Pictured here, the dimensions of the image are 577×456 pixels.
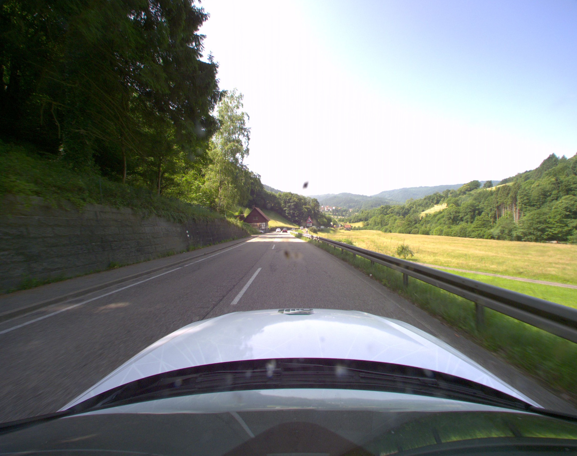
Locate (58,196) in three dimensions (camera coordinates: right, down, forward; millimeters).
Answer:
(-7176, -928, 6628)

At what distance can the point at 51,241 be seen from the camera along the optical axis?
6.17 m

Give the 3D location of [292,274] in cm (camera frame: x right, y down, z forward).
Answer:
(0, 153, 701)

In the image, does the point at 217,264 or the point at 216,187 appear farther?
the point at 216,187

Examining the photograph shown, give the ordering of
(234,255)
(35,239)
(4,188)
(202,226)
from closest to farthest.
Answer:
(4,188) → (35,239) → (234,255) → (202,226)

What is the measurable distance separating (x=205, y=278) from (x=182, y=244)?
8.03 m

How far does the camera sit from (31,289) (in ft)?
17.5

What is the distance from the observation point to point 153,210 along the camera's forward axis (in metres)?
11.1

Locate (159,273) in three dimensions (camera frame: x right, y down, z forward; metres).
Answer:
(-4.56, 1.60, 7.41)

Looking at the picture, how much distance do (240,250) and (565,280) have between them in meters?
60.2

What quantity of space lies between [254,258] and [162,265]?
4032mm

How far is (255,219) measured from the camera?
2760 inches

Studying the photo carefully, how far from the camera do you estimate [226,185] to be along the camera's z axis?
3243 cm

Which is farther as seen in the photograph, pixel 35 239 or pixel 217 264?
pixel 217 264

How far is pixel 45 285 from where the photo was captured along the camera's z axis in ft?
18.5

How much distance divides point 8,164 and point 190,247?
8.59 metres

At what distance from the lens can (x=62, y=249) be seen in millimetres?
6433

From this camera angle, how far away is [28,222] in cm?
575

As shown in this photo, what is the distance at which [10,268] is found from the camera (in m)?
5.19

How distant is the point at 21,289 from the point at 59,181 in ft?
13.0

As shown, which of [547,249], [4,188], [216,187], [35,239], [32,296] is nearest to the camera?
[32,296]

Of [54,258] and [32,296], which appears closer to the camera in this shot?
[32,296]

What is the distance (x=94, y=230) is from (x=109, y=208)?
1271 mm
